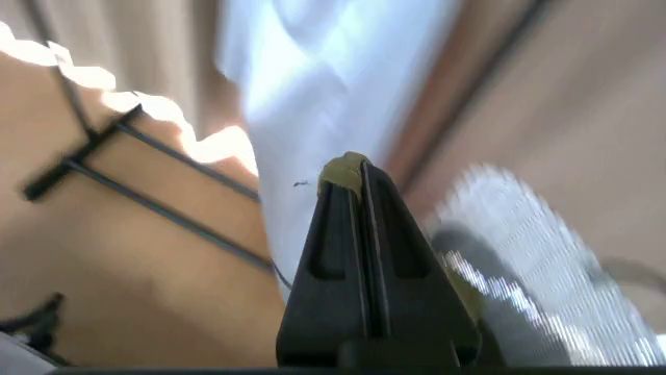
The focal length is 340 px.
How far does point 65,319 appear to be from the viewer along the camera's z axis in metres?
0.666

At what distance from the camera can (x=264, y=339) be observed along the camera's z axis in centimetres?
74.0

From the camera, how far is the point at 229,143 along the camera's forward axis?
0.960 metres

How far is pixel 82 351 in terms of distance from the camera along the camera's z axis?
648mm
